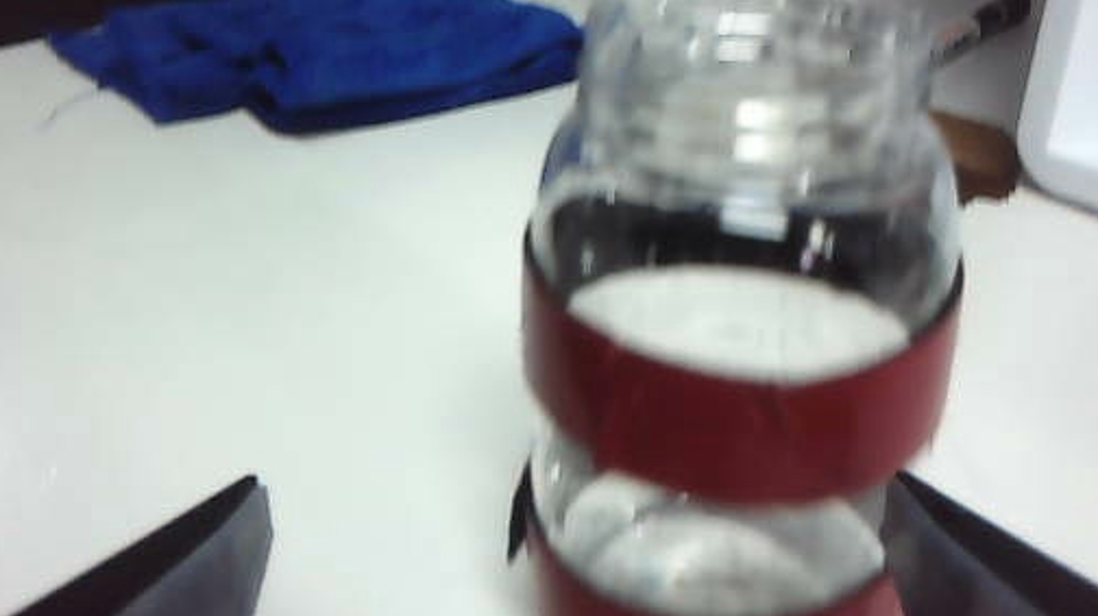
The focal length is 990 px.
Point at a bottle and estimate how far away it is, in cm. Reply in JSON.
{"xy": [746, 257], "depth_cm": 12.3}
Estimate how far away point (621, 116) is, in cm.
13.0
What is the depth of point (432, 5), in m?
0.495
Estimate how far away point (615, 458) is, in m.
0.137
